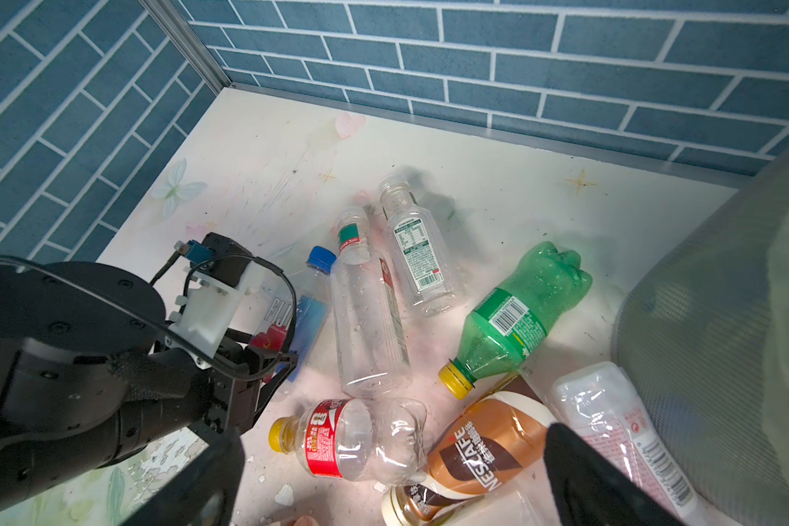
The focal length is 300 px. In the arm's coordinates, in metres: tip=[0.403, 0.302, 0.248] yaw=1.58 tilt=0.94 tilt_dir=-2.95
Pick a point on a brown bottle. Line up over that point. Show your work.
Brown bottle: pixel (479, 443)
Going straight down, the gripper lands at: (443, 431)
Error right in the image ≈ 0.028 m
Error up in the image ≈ -0.008 m
Image right, in the arm's axes = (cos(yaw), sin(yaw)) = (cos(1.58), sin(1.58)) = (-0.009, 1.000)
Image up, in the arm's axes = (-sin(yaw), cos(yaw)) = (-1.000, -0.009)
Move = error right * image right + error up * image up = 0.028 * (-0.009, 1.000) + (-0.008) * (-1.000, -0.009) = (0.008, 0.028) m
New position = tip + move = (0.403, 0.302) + (0.008, 0.028) = (0.411, 0.330) m
Length of the move = sqrt(0.008^2 + 0.028^2) = 0.029 m
Lined up to begin with (within 0.02 m)? 0.029 >= 0.02, so no
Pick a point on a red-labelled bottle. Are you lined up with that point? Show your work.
Red-labelled bottle: pixel (348, 437)
Going straight down, the gripper lands at: (443, 431)
Error right in the image ≈ -0.077 m
Error up in the image ≈ -0.003 m
Image right, in the arm's axes = (cos(yaw), sin(yaw)) = (cos(1.58), sin(1.58)) = (-0.009, 1.000)
Image up, in the arm's axes = (-sin(yaw), cos(yaw)) = (-1.000, -0.009)
Move = error right * image right + error up * image up = -0.077 * (-0.009, 1.000) + (-0.003) * (-1.000, -0.009) = (0.004, -0.077) m
New position = tip + move = (0.403, 0.302) + (0.004, -0.077) = (0.407, 0.225) m
Length of the move = sqrt(0.004^2 + (-0.077)^2) = 0.077 m
Lined up (within 0.02 m)? 0.077 >= 0.02, so no
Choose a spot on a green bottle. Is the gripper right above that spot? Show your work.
Green bottle: pixel (522, 307)
Going straight down, the gripper lands at: (443, 431)
Error right in the image ≈ 0.077 m
Error up in the image ≈ 0.089 m
Image right, in the arm's axes = (cos(yaw), sin(yaw)) = (cos(1.58), sin(1.58)) = (-0.009, 1.000)
Image up, in the arm's axes = (-sin(yaw), cos(yaw)) = (-1.000, -0.009)
Move = error right * image right + error up * image up = 0.077 * (-0.009, 1.000) + 0.089 * (-1.000, -0.009) = (-0.090, 0.076) m
New position = tip + move = (0.403, 0.302) + (-0.090, 0.076) = (0.313, 0.378) m
Length of the move = sqrt((-0.090)^2 + 0.076^2) = 0.118 m
Lined up (within 0.02 m)? 0.118 >= 0.02, so no
